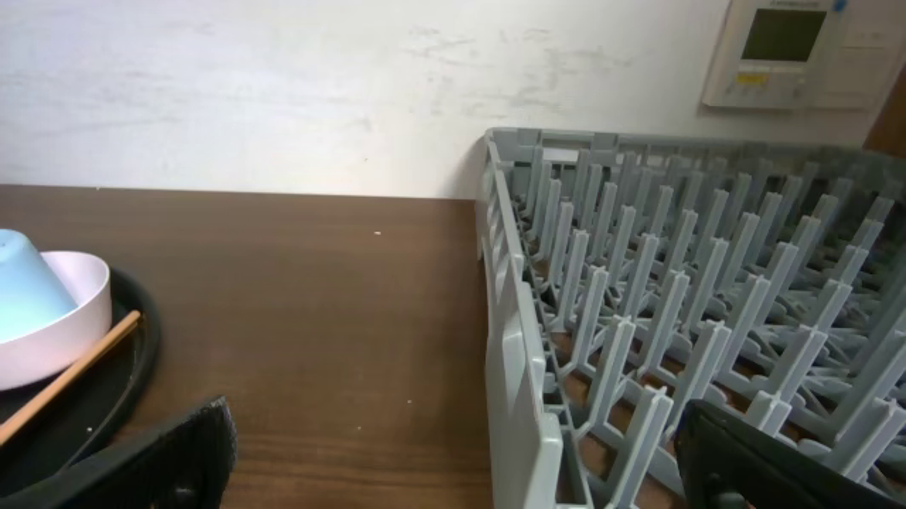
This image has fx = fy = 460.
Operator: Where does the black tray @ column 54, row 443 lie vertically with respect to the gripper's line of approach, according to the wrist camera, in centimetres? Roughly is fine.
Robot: Down by 15cm.
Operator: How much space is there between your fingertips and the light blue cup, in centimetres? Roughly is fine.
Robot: Roughly 35cm.
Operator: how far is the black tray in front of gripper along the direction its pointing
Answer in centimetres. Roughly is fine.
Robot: Roughly 13cm.
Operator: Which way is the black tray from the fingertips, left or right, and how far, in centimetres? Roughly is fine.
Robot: Left by 24cm.
